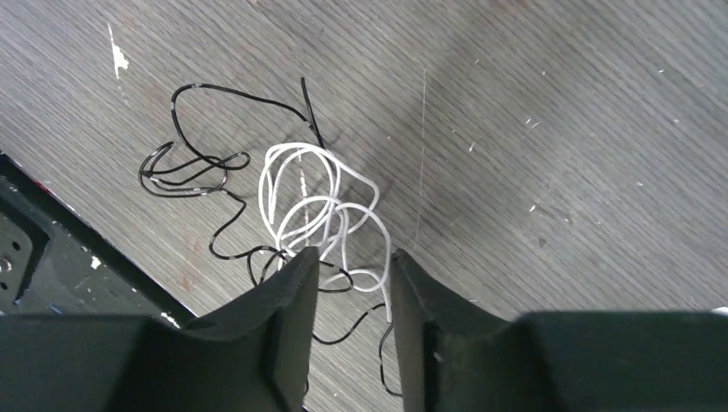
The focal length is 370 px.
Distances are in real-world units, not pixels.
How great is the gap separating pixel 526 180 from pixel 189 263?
0.578 feet

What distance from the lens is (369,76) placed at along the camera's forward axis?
5.79 inches

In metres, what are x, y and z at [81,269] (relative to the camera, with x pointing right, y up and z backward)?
(-0.174, -0.037, -0.229)

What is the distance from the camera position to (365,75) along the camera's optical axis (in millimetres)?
147

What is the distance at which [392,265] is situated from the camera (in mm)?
138

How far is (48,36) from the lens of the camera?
180 mm

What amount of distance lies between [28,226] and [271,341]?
0.240 metres

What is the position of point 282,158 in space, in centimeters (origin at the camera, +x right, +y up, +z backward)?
(-3.5, 2.4, -16.9)

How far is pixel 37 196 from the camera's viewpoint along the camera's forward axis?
222 millimetres

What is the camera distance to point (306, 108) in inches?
6.23

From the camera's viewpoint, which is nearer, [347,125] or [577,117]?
[577,117]

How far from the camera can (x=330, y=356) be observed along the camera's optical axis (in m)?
0.201

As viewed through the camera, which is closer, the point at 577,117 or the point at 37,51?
the point at 577,117

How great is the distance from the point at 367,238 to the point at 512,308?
0.072m

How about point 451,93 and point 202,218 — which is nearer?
point 451,93

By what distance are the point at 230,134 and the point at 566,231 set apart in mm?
151

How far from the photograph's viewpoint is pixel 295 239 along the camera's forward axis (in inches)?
7.13

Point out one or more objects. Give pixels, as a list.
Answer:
- white cable [317,204]
- black cable [196,163]
